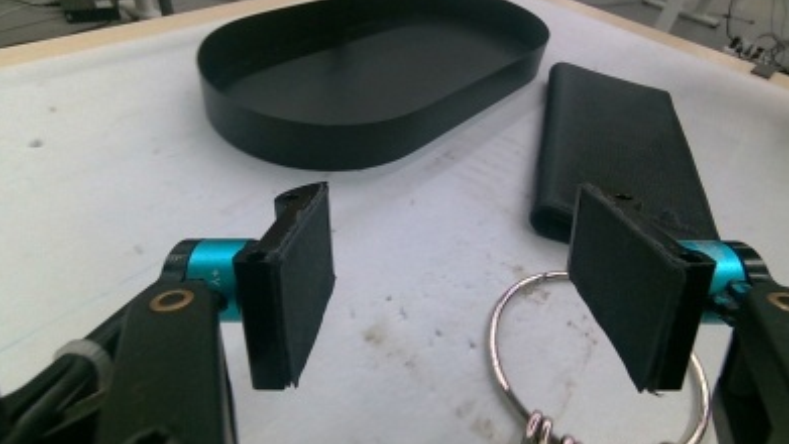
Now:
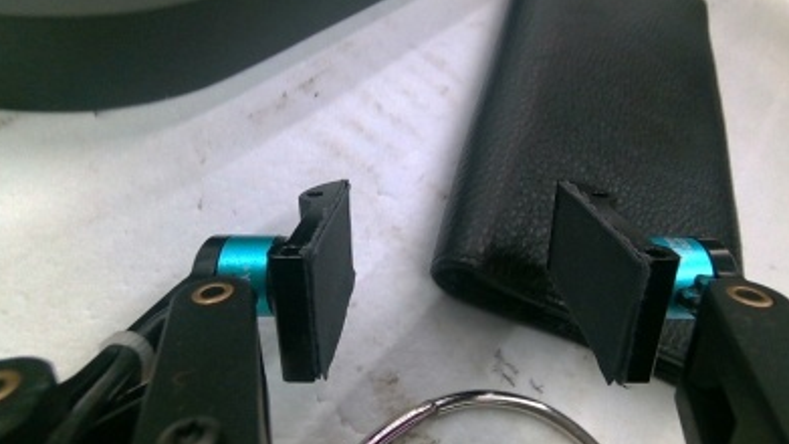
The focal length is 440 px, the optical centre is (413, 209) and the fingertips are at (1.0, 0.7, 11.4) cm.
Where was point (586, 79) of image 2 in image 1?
[596, 135]
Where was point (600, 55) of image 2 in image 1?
[602, 124]
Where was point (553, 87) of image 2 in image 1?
[578, 139]
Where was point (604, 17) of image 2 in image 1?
[601, 106]
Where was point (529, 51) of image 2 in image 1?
[561, 125]
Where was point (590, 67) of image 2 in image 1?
[598, 132]
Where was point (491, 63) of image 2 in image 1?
[541, 138]
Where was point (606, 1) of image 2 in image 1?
[601, 98]
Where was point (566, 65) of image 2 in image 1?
[583, 131]
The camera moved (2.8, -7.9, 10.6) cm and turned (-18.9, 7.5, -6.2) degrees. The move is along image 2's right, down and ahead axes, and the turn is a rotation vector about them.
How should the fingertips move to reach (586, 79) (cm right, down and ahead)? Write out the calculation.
Same point in image 1: (596, 135)
Lens distortion: small
With the camera's turn undone = (596, 135) rotated by (18.9, -7.5, 6.2) degrees = (562, -2)
Shift in y = -2 - 79 = -81 px
Pixels from centre = -2 - 209 = -211 px
Depth = (focal length * move down - pixels from centre * move ahead) / shift = (440 * (-7.9) - (-211) * 10.6) / (-81) = (-3476 - (-2236.6)) / (-81) = -1239.4 / (-81) = 15.3 cm
Right of the camera = (x - centre x) * depth / focal length = (586 - 413) * 15.3 / 440 = 6.0 cm
Down from the camera = (y - centre y) * depth / focal length = (79 - 209) * 15.3 / 440 = -4.5 cm
Offset = (right, down, depth) - fingertips = (6.0, -4.5, 15.3) - (1.0, 0.7, 11.4) = (5.0, -5.2, 3.9) cm
Between the fingers? no
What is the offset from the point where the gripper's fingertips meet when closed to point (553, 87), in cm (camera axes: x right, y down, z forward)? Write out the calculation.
Same point in image 1: (578, 139)
Lens distortion: small
With the camera's turn undone = (578, 139) rotated by (18.9, -7.5, 6.2) degrees = (544, 0)
Shift in y = 0 - 87 = -87 px
Pixels from centre = 0 - 209 = -209 px
Depth = (focal length * move down - pixels from centre * move ahead) / shift = (440 * (-7.9) - (-209) * 10.6) / (-87) = (-3476 - (-2215.4)) / (-87) = -1260.6 / (-87) = 14.5 cm
Right of the camera = (x - centre x) * depth / focal length = (553 - 413) * 14.5 / 440 = 4.6 cm
Down from the camera = (y - centre y) * depth / focal length = (87 - 209) * 14.5 / 440 = -4.0 cm
Offset = (right, down, depth) - fingertips = (4.6, -4.0, 14.5) - (1.0, 0.7, 11.4) = (3.6, -4.7, 3.1) cm
Between the fingers? no
